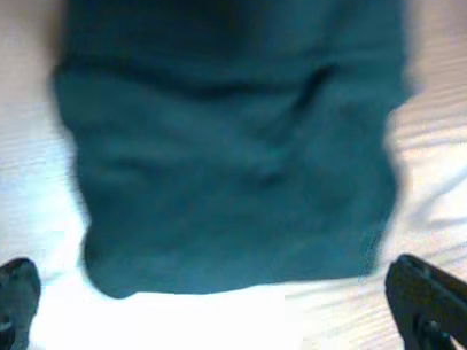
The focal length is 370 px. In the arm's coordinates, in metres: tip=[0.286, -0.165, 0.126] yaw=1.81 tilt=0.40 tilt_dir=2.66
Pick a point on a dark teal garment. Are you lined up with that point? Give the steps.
Dark teal garment: pixel (230, 90)
Spot straight below the gripper: (151, 165)
Error right in the image ~ 0.048 m
Error up in the image ~ 0.046 m
Image right, in the arm's axes = (cos(yaw), sin(yaw)) = (cos(1.81), sin(1.81)) = (-0.237, 0.972)
Image up, in the arm's axes = (-sin(yaw), cos(yaw)) = (-0.972, -0.237)
Move = error right * image right + error up * image up = 0.048 * (-0.237, 0.972) + 0.046 * (-0.972, -0.237) = (-0.056, 0.036) m
Target = tip + move = (0.286, -0.165) + (-0.056, 0.036) = (0.230, -0.129) m
Length of the move = sqrt((-0.056)**2 + 0.036**2) = 0.067 m
Lined up (within 0.02 m)? 0.067 >= 0.02, so no
